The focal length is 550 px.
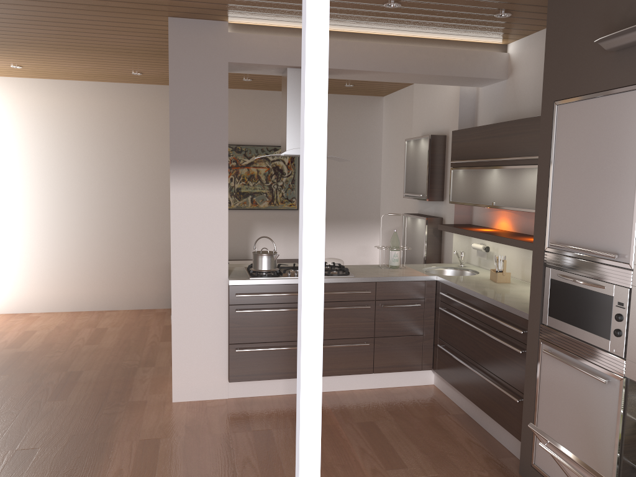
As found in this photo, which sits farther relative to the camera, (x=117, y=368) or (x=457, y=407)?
(x=117, y=368)

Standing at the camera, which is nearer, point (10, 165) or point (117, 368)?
point (117, 368)

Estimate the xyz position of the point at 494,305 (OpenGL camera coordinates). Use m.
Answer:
(1.10, -0.42, -3.43)

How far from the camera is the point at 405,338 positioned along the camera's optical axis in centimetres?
426

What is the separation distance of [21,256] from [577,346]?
6.02 m

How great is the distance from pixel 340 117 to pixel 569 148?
180 inches

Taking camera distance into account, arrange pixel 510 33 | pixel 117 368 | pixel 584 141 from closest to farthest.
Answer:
pixel 584 141 < pixel 510 33 < pixel 117 368

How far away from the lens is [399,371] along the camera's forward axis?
168 inches

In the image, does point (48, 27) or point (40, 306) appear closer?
point (48, 27)

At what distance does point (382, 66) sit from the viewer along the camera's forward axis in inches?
160

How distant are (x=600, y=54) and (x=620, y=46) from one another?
0.56 feet

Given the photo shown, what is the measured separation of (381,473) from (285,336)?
1.28 metres

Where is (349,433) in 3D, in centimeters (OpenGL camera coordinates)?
(20, -126, -357)

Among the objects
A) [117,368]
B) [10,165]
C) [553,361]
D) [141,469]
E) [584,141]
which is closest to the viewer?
[584,141]

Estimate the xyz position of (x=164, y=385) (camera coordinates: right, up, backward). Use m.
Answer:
(-1.21, -1.15, -4.33)

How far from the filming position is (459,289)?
3.88 m

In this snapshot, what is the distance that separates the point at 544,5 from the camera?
3.33 metres

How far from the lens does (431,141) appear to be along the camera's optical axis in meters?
4.98

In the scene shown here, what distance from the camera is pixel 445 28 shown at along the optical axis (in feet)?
12.7

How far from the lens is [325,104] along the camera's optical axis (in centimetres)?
59

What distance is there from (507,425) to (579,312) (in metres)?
1.03

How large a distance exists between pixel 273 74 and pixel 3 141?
377 centimetres

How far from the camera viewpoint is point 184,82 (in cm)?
378
